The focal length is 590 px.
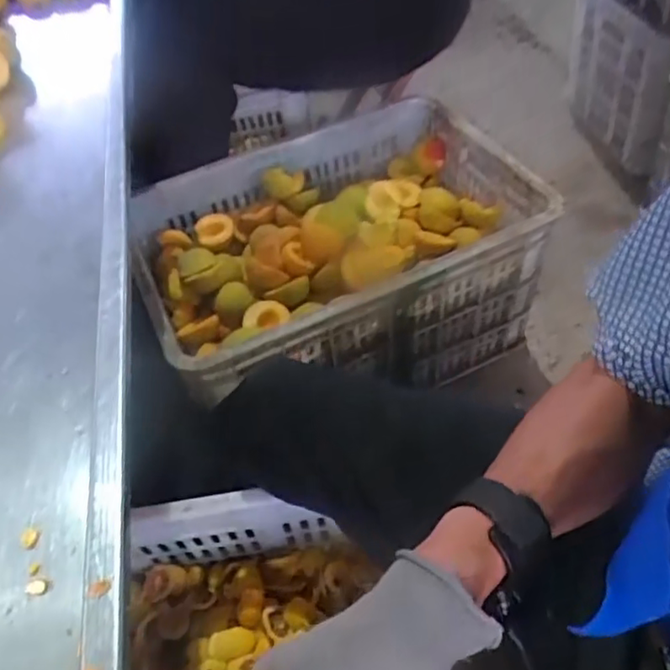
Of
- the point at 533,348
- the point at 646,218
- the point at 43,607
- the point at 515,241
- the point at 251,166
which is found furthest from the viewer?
the point at 533,348

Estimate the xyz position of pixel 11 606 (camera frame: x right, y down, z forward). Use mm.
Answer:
(-212, 178, 389)

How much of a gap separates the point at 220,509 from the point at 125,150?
1.235 feet

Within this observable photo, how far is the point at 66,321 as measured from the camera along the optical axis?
0.564 meters

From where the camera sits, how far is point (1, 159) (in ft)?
2.468

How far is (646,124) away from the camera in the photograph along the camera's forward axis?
3.825 feet

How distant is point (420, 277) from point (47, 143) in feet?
1.639

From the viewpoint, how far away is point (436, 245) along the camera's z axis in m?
0.808

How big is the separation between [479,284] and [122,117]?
491 mm

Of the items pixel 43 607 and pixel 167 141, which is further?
pixel 167 141

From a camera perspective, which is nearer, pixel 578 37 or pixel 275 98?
pixel 275 98

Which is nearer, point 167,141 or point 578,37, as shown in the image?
point 167,141

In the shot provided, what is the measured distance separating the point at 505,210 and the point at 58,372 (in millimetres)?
656

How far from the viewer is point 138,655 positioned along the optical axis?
23.15 inches

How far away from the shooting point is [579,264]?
1192mm

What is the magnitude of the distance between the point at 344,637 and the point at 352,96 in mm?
1106

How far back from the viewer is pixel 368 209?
2.766ft

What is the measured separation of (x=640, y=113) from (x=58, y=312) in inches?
44.39

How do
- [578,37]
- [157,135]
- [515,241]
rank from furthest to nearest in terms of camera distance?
[578,37] → [157,135] → [515,241]

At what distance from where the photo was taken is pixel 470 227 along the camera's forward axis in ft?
2.801

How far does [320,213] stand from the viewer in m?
0.822

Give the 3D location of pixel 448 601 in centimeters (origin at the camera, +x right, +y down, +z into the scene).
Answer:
(4.9, 11.6, 25.8)

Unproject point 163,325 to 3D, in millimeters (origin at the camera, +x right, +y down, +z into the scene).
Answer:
(-192, -11, 665)
